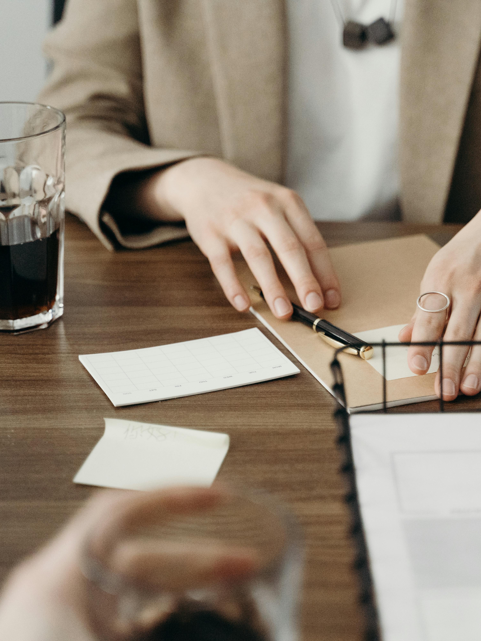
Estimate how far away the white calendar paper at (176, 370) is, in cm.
58.7
